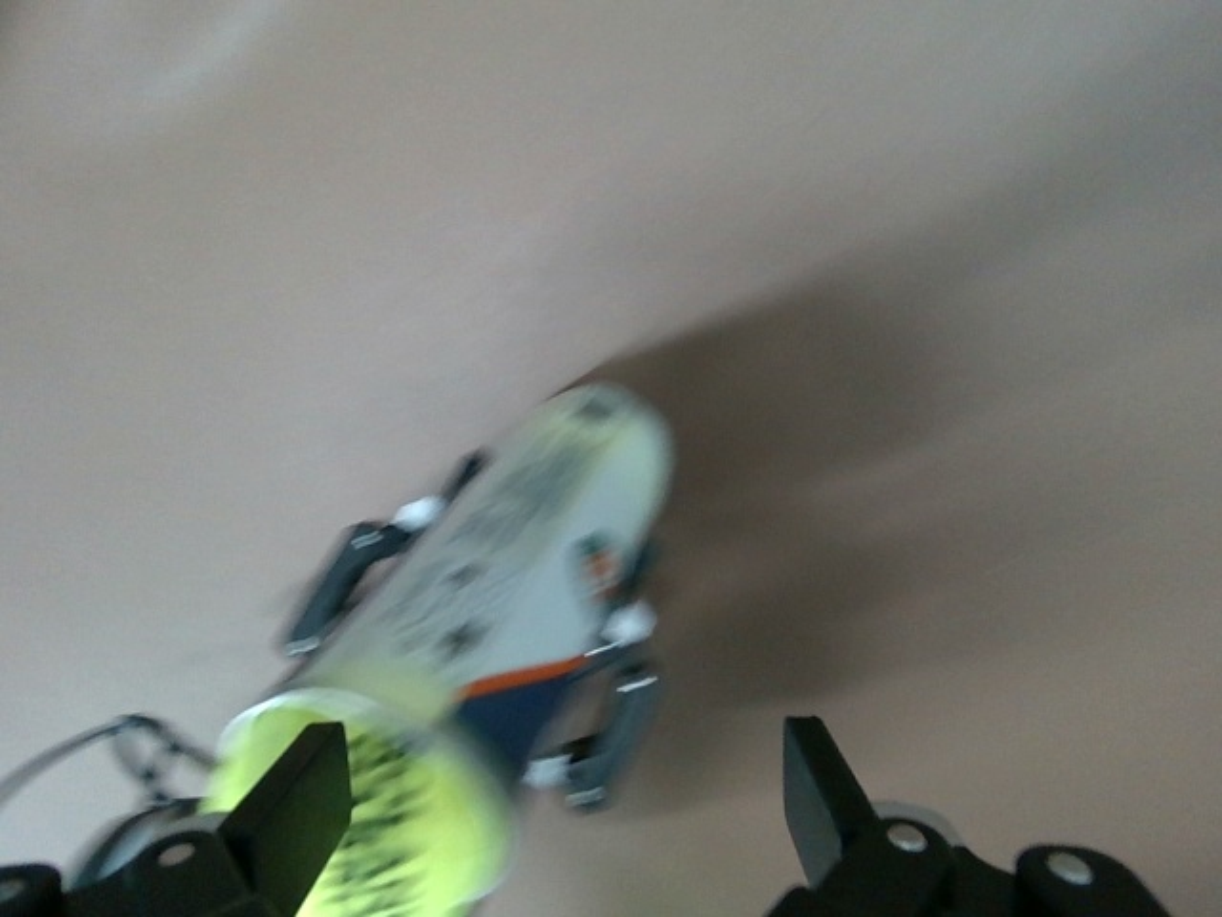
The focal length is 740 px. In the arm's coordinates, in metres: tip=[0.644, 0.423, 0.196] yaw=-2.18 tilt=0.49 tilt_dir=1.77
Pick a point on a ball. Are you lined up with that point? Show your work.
Ball: pixel (373, 822)
Where the gripper would land: (736, 413)
Error right in the image ~ -0.042 m
Error up in the image ~ -0.026 m
Image right, in the arm's axes = (cos(yaw), sin(yaw)) = (cos(-2.18), sin(-2.18)) = (-0.572, -0.820)
Image up, in the arm's axes = (-sin(yaw), cos(yaw)) = (0.820, -0.572)
Move = error right * image right + error up * image up = -0.042 * (-0.572, -0.820) + (-0.026) * (0.820, -0.572) = (0.003, 0.049) m
Goal = tip + move = (0.644, 0.423) + (0.003, 0.049) = (0.647, 0.472) m
Distance to move = sqrt(0.003**2 + 0.049**2) = 0.049 m
Lined up (within 0.02 m)? 0.049 >= 0.02, so no
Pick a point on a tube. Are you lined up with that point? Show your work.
Tube: pixel (516, 554)
Where the gripper would land: (736, 413)
Error right in the image ~ -0.038 m
Error up in the image ~ 0.005 m (as if seen from straight overhead; perspective puts the point's pixel below the landing spot)
Image right, in the arm's axes = (cos(yaw), sin(yaw)) = (cos(-2.18), sin(-2.18)) = (-0.572, -0.820)
Image up, in the arm's axes = (-sin(yaw), cos(yaw)) = (0.820, -0.572)
Move = error right * image right + error up * image up = -0.038 * (-0.572, -0.820) + 0.005 * (0.820, -0.572) = (0.026, 0.028) m
Goal = tip + move = (0.644, 0.423) + (0.026, 0.028) = (0.670, 0.451) m
Distance to move = sqrt(0.026**2 + 0.028**2) = 0.038 m
Lined up (within 0.02 m)? 0.038 >= 0.02, so no
